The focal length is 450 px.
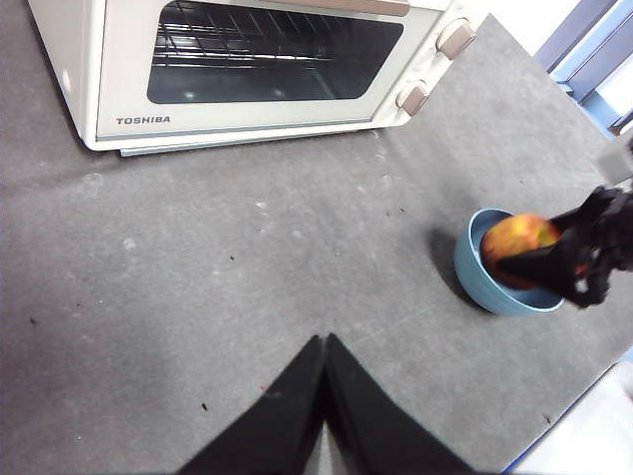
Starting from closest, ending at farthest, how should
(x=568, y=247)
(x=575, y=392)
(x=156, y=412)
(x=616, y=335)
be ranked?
(x=156, y=412) → (x=568, y=247) → (x=575, y=392) → (x=616, y=335)

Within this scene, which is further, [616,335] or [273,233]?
[616,335]

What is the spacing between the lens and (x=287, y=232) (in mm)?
431

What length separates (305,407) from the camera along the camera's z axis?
89 mm

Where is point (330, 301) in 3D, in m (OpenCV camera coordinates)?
(0.012, 0.057, 0.406)

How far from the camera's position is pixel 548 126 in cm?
81.9

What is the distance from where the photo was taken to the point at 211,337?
0.344 m

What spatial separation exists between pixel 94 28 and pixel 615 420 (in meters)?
0.577

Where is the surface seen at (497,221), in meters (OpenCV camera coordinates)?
(0.197, -0.017, 0.494)

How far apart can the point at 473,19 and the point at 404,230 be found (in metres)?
0.222

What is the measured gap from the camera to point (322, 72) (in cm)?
41.8

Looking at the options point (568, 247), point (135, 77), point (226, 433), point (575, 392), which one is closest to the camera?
point (226, 433)

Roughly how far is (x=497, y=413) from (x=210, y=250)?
0.967ft

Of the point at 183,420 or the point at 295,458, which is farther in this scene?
the point at 183,420

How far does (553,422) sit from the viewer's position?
0.433 m

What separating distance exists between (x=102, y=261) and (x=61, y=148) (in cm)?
11.2

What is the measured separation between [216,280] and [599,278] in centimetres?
32.5

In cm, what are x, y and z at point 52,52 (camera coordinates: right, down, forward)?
(-21.6, -15.2, 37.8)

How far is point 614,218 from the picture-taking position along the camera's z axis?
1.248 ft

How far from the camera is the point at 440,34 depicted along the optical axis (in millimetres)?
443

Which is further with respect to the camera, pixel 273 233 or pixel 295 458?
pixel 273 233

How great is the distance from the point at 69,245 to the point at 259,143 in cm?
21.6

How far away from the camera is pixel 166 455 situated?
0.949 ft
